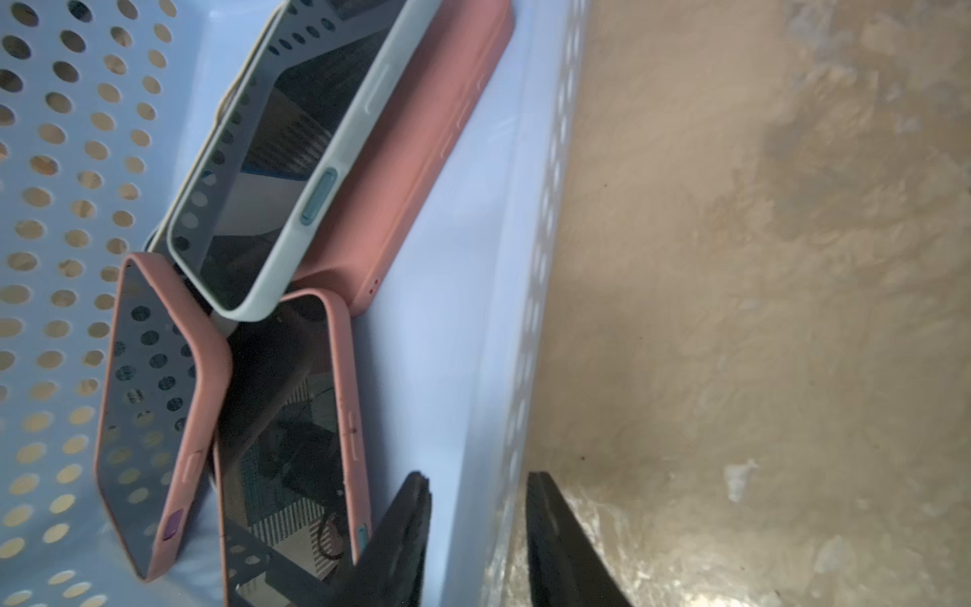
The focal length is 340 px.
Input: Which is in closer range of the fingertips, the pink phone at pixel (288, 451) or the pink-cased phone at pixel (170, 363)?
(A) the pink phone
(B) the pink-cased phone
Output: (A) the pink phone
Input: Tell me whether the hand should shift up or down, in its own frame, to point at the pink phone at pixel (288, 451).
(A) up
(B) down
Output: (B) down
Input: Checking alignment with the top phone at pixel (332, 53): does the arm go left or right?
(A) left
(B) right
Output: (A) left
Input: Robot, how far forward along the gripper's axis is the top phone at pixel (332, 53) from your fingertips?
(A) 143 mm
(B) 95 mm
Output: (B) 95 mm
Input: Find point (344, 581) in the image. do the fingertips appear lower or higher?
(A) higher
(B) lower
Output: (A) higher
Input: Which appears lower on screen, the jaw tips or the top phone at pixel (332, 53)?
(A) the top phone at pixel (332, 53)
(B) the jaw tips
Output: (B) the jaw tips
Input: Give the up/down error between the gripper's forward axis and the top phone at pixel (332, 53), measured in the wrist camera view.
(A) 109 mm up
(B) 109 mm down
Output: (A) 109 mm up
